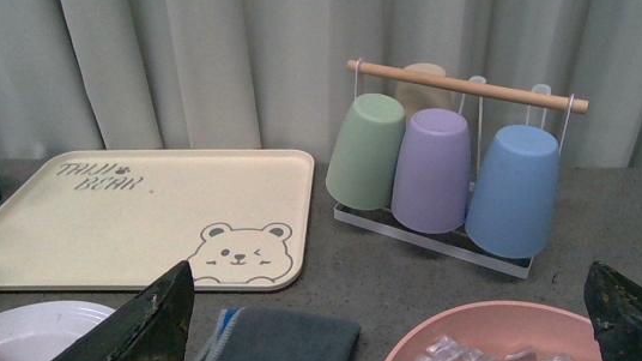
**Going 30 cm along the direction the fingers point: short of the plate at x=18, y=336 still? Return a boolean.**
False

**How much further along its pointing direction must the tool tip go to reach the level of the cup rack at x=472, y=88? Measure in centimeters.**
Around 38.6 cm

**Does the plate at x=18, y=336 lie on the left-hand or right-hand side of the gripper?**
Left

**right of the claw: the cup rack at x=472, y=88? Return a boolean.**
True

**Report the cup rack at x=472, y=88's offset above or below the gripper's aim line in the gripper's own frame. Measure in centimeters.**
10.5 cm down

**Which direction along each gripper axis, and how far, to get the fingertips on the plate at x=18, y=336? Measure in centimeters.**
28.3 cm left, 25.7 cm down and 19.9 cm forward

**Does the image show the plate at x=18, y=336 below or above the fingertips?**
Below

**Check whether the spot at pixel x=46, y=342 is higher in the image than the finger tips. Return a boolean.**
False

